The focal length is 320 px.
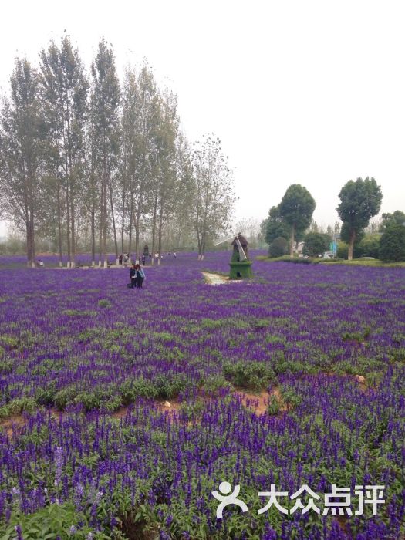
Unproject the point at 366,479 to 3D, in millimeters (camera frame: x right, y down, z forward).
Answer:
(1498, 1909, 2951)

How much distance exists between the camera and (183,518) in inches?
105

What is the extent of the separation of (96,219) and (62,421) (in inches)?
1548

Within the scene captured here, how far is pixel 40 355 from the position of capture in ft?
23.4

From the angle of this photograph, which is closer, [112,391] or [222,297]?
[112,391]

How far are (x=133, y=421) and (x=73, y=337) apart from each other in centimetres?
500

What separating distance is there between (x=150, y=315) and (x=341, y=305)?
24.0ft

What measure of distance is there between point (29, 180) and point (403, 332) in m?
36.3

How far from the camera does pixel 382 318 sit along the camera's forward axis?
10203mm

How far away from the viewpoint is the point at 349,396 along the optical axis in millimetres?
4762

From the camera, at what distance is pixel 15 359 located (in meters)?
7.00

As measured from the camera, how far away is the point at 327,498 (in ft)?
9.16

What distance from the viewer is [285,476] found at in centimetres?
296

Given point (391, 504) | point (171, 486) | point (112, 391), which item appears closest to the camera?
point (391, 504)

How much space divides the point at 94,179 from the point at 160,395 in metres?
33.0

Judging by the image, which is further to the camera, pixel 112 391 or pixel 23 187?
pixel 23 187

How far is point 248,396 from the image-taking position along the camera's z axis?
227 inches

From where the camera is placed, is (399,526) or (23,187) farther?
(23,187)

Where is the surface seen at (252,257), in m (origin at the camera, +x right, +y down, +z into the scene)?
(8.98, -2.28, 58.00)

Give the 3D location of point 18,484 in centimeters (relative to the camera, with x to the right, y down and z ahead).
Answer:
(-163, 191, 287)

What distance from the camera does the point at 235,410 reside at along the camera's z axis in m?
4.61

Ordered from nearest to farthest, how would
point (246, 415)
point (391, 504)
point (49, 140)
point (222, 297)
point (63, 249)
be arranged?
1. point (391, 504)
2. point (246, 415)
3. point (222, 297)
4. point (49, 140)
5. point (63, 249)

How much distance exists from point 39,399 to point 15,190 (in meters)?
35.9
